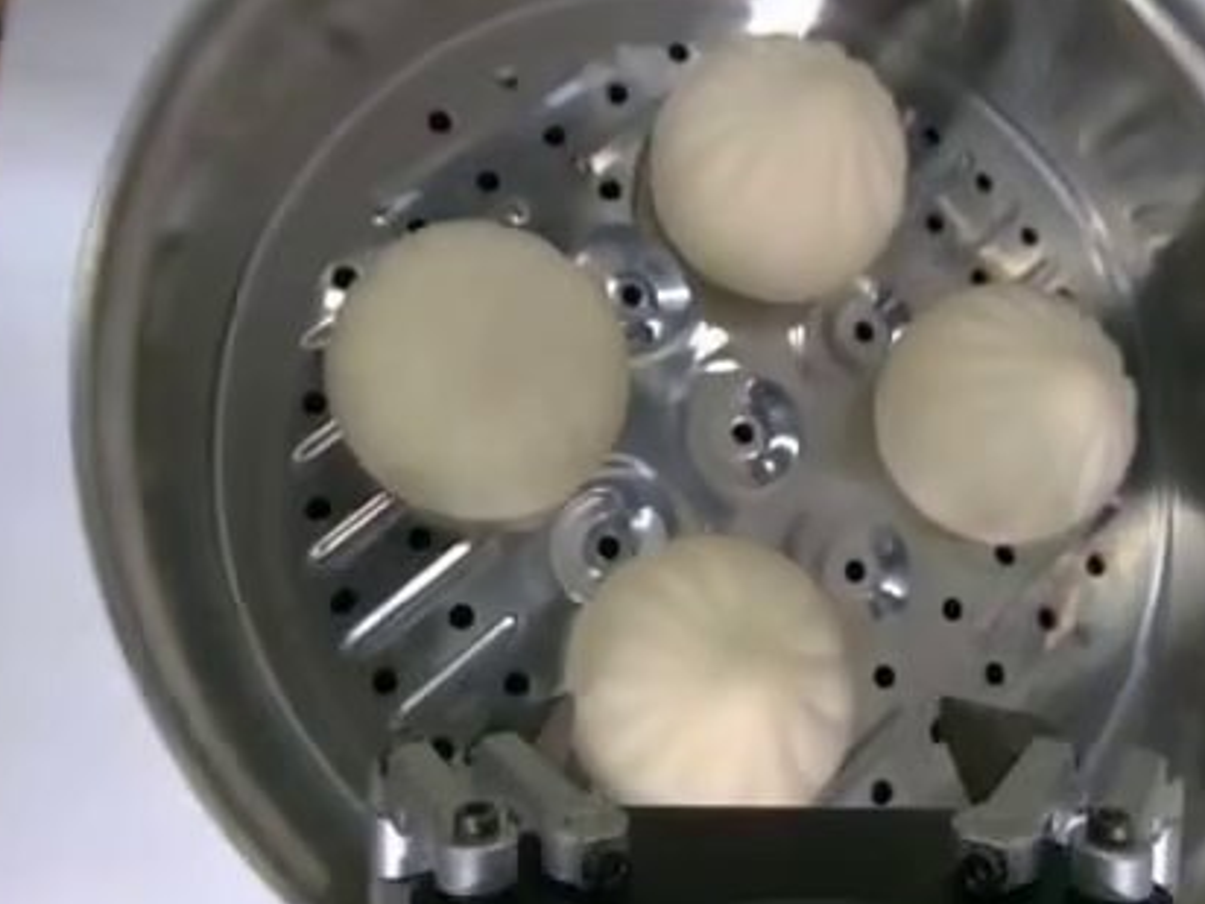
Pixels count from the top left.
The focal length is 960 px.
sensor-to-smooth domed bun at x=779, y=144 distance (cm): 25.3
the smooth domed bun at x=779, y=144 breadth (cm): 6.9
